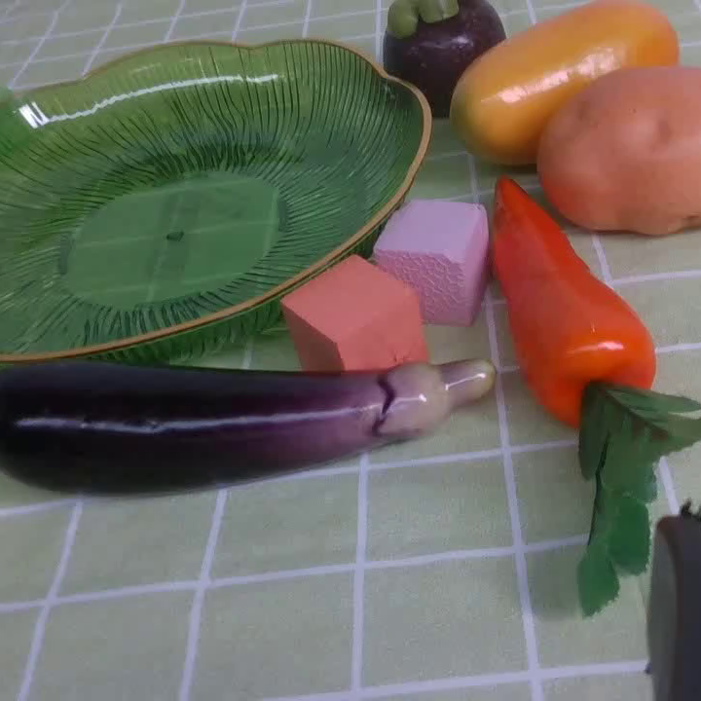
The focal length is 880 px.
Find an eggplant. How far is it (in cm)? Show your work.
Pixel: (92, 426)
Endpoints: (233, 369), (234, 483)
Apparent size = √((234 − 233)² + (483 − 369)²) = 114 px
Actual size ≈ 3.7 cm
Depth = focal length × actual size ÷ apparent size = 880 × 3.7 ÷ 114 = 28.6 cm
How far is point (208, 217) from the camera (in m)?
0.416
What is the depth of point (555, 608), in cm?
24.6
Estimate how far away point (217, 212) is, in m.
0.419
